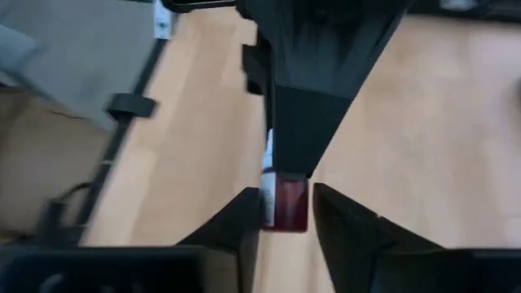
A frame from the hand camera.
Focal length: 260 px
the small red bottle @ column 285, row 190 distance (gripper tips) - 0.7 in.
